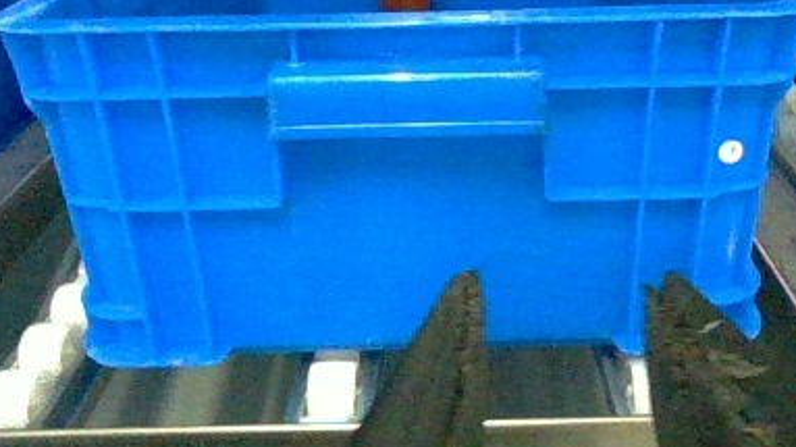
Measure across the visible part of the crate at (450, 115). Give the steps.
Actual span ≈ 28.7 cm
Endpoints: (47, 127), (774, 106)
Span in pixels = √((774 - 47)² + (127 - 106)²) = 727 px
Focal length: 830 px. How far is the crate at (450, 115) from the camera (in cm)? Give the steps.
Depth = focal length × actual span / span in pixels = 830 × 28.7 / 727 = 32.8 cm
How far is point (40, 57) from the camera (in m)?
0.32
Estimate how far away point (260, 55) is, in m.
0.31
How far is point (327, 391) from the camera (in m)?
0.37
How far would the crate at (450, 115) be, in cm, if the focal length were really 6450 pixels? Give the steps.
Depth = focal length × actual span / span in pixels = 6450 × 28.7 / 727 = 254.6 cm
